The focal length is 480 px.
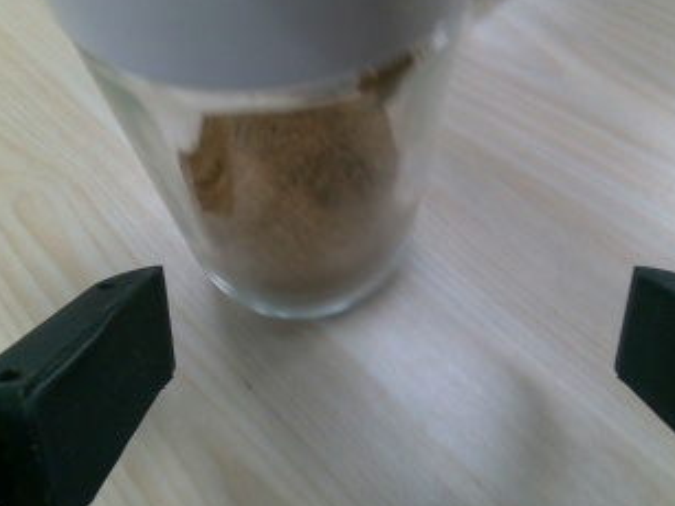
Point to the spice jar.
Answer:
(297, 196)

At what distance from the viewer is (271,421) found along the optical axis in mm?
97

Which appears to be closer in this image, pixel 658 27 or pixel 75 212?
pixel 75 212

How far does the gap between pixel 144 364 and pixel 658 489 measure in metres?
0.095

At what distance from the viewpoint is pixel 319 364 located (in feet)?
0.337

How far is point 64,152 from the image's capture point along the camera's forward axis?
13.5 cm

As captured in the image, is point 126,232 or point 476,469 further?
point 126,232

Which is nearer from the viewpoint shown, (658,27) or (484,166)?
(484,166)

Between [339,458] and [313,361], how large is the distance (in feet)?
0.066

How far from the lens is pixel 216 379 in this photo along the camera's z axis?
10.2 cm

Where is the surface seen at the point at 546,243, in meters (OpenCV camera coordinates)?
(0.051, -0.002, 0.115)

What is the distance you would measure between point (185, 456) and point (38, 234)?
0.069m

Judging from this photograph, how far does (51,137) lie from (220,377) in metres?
0.090

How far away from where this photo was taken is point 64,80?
0.149 m

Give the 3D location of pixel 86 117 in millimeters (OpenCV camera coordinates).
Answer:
(-73, -40, 142)

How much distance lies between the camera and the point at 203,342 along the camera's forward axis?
10.6 cm

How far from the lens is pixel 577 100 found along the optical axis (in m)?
0.139

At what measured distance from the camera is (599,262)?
0.368 ft
